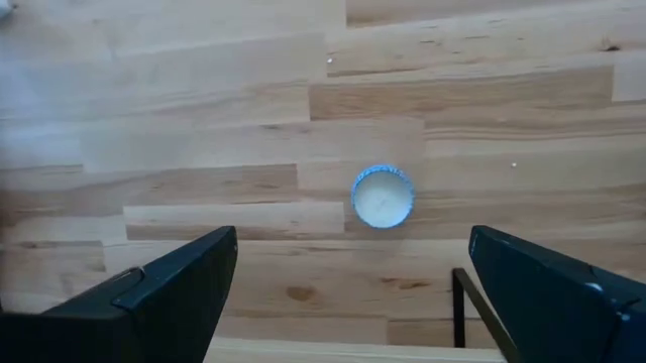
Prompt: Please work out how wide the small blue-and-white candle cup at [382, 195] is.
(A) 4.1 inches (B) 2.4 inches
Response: B

